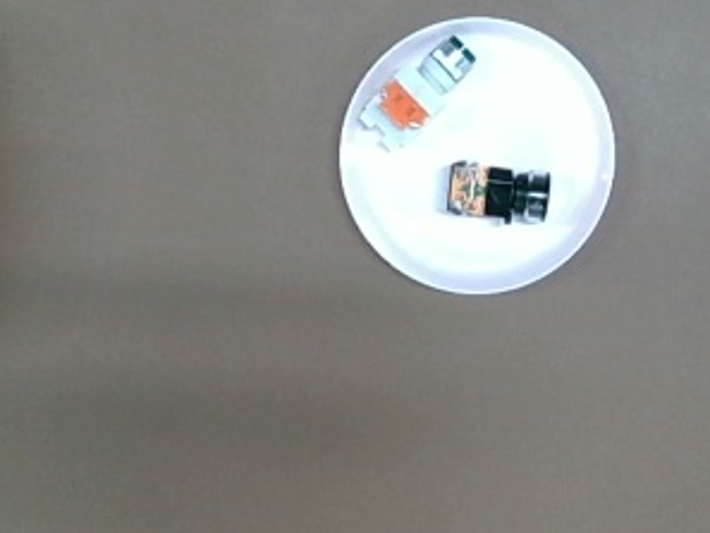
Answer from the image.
The z-distance from the camera to the surface at (173,228) is 26 in.
The z-distance from the camera to the surface at (400,108) is 24 in.
The z-distance from the camera to the surface at (649,407) is 25 in.
The z-distance from the camera to the surface at (409,139) is 24 in.
The z-distance from the camera to the surface at (433,163) is 25 in.
The z-distance from the camera to the surface at (70,51) is 26 in.
The estimated depth of the surface at (130,94) from the camera is 26 in.
